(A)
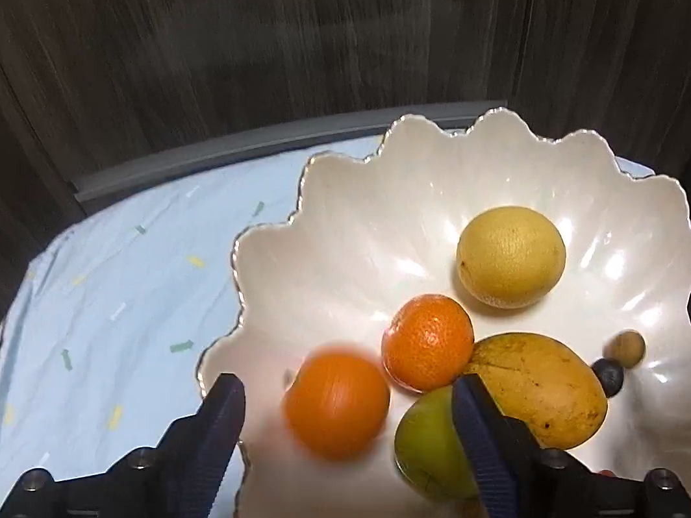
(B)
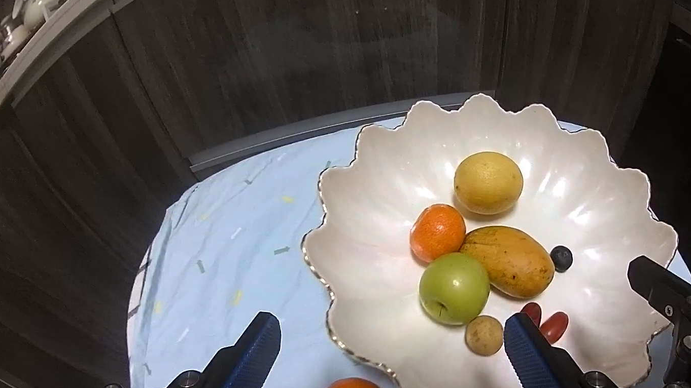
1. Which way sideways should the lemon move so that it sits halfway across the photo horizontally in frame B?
Left.
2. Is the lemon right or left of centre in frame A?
Right.
